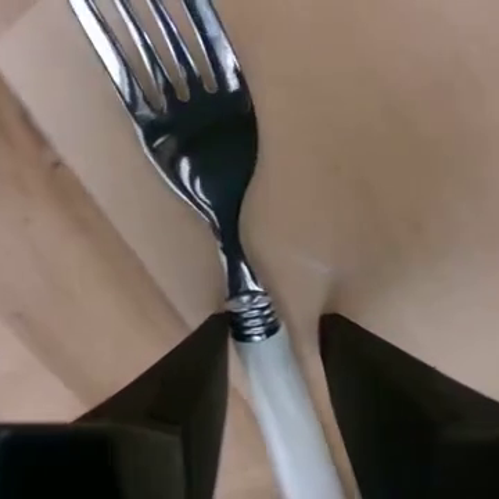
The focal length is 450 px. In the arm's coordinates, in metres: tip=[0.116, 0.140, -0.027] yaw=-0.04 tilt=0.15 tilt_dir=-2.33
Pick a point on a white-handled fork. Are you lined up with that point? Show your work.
White-handled fork: at (196, 125)
Where the gripper would land: (285, 328)
Error right in the image ≈ -0.016 m
Error up in the image ≈ 0.050 m
Image right, in the arm's axes = (cos(yaw), sin(yaw)) = (cos(-0.04), sin(-0.04)) = (0.999, -0.040)
Image up, in the arm's axes = (-sin(yaw), cos(yaw)) = (0.040, 0.999)
Move = error right × image right + error up × image up = -0.016 × (0.999, -0.040) + 0.050 × (0.040, 0.999) = (-0.014, 0.051) m
Target = tip + move = (0.116, 0.140) + (-0.014, 0.051) = (0.102, 0.191) m
Distance to move = √((-0.014)² + 0.051²) = 0.053 m
Lined up (within 0.02 m)? 0.053 ≥ 0.02, so no
